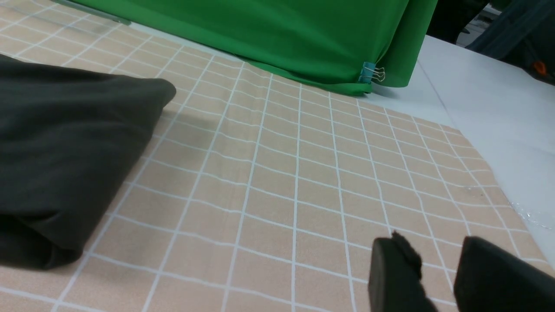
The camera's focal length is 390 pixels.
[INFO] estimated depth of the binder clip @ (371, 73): 0.617 m
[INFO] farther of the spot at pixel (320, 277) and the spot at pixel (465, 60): the spot at pixel (465, 60)
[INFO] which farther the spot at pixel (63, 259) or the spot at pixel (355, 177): the spot at pixel (355, 177)
